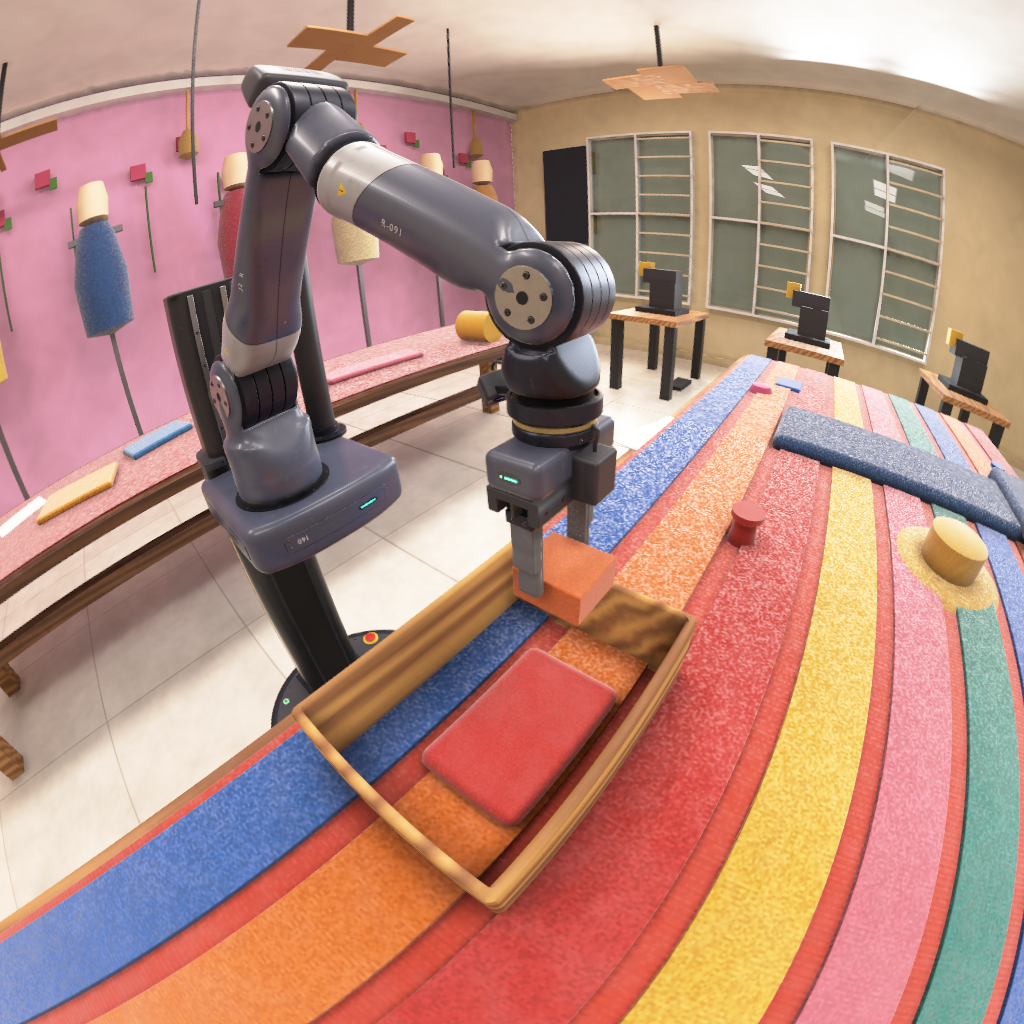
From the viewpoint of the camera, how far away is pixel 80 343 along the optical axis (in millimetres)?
2154

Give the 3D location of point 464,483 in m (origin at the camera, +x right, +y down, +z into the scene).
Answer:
(-0.275, -0.165, 2.546)

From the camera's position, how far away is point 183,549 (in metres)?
2.09

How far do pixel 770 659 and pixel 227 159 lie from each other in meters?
4.19

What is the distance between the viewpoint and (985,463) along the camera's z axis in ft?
3.38

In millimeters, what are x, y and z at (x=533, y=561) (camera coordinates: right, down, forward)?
(16, 38, 337)

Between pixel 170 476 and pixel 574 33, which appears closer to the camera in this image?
pixel 170 476

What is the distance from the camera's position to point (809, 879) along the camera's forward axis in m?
0.27

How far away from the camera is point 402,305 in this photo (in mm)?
4698

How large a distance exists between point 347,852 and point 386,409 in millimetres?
3750

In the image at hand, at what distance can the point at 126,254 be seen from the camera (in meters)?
2.18

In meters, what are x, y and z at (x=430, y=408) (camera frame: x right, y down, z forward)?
(-0.419, -0.532, 2.203)

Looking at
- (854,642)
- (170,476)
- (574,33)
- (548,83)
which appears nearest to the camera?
(854,642)

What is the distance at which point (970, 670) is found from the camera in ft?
1.37

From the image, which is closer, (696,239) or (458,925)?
(458,925)

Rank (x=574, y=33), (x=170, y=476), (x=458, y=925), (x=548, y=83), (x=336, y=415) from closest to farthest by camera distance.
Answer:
(x=458, y=925), (x=170, y=476), (x=336, y=415), (x=574, y=33), (x=548, y=83)

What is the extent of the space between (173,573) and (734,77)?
6603mm

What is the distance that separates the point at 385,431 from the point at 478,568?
1.61 m

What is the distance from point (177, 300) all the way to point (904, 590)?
4.568 feet

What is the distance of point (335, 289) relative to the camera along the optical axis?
3958 millimetres

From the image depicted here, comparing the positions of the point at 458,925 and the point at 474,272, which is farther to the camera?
the point at 458,925

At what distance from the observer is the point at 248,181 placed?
11.73 inches

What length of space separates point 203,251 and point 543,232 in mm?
4447
